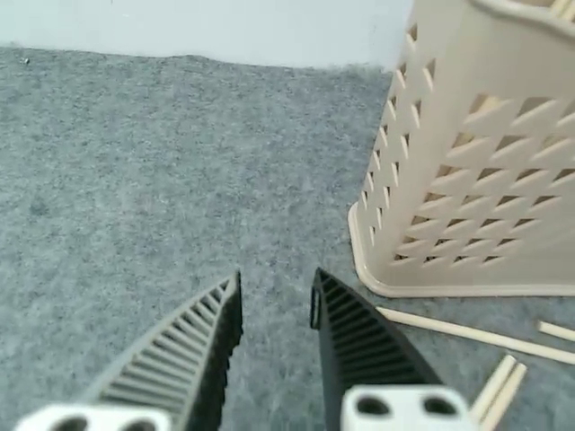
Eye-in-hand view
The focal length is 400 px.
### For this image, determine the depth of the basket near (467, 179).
16.9 centimeters.

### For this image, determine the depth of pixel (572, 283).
21.2 centimeters.

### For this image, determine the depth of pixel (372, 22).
37.2 centimeters.

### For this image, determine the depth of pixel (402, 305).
22.0 centimeters.

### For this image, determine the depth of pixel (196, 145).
30.2 centimeters.

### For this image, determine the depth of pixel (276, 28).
38.6 centimeters.

